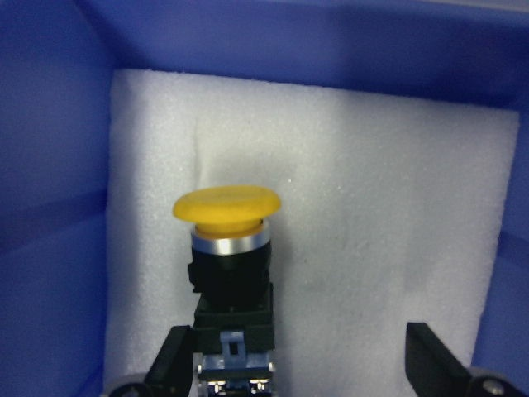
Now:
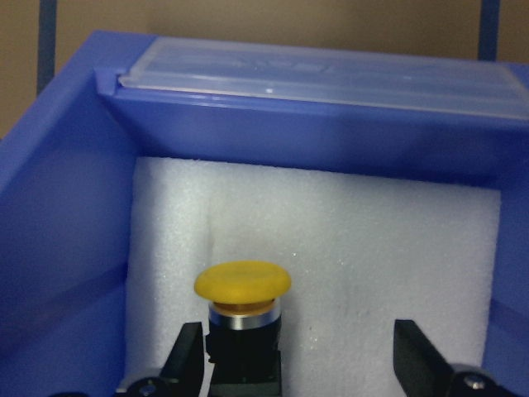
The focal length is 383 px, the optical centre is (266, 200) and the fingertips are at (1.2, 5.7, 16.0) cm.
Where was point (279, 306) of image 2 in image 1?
[268, 231]
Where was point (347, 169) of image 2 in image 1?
[350, 86]
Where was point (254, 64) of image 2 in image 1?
out of view
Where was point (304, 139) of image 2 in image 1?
[303, 44]
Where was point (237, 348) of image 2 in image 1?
[223, 275]
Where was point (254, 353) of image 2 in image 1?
[241, 281]
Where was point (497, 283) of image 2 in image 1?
[508, 214]
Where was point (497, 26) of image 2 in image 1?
out of view
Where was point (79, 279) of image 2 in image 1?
[49, 198]
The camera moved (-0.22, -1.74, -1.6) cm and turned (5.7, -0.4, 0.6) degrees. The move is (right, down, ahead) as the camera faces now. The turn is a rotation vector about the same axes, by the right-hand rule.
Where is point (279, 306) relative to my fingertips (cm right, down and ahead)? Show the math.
Match in image 1: (268, 231)
Lens distortion: small
Corrected for the turn = (268, 231) rotated by (-5.7, 0.4, -0.6) degrees = (271, 270)
Shift in y = 270 − 306 = -36 px
Pixels from centre = 270 − 200 = 70 px
Depth = (focal length × move down − pixels from centre × move ahead) / shift = (383 × (-1.74) − 70 × (-1.6)) / (-36) = (-666.42 − (-112)) / (-36) = -554.42 / (-36) = 15.4 cm
Right of the camera = (x − centre x) × depth / focal length = (279 − 266) × 15.4 / 383 = 0.5 cm
Down from the camera = (y − centre y) × depth / focal length = (306 − 200) × 15.4 / 383 = 4.3 cm
Offset = (right, down, depth) − fingertips = (0.5, 4.3, 15.4) − (1.2, 5.7, 16.0) = (-0.7, -1.4, -0.6) cm
Between the fingers? maybe
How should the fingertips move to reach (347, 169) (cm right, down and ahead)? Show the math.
Match in image 1: (350, 86)
Lens distortion: small
Corrected for the turn = (350, 86) rotated by (-5.7, 0.4, -0.6) degrees = (350, 125)
Shift in y = 125 − 169 = -44 px
Pixels from centre = 125 − 200 = -75 px
Depth = (focal length × move down − pixels from centre × move ahead) / shift = (383 × (-1.74) − (-75) × (-1.6)) / (-44) = (-666.42 − 120) / (-44) = -786.42 / (-44) = 17.9 cm
Right of the camera = (x − centre x) × depth / focal length = (347 − 266) × 17.9 / 383 = 3.8 cm
Down from the camera = (y − centre y) × depth / focal length = (169 − 200) × 17.9 / 383 = -1.4 cm
Offset = (right, down, depth) − fingertips = (3.8, -1.4, 17.9) − (1.2, 5.7, 16.0) = (2.6, -7.1, 1.9) cm
Between the fingers? no
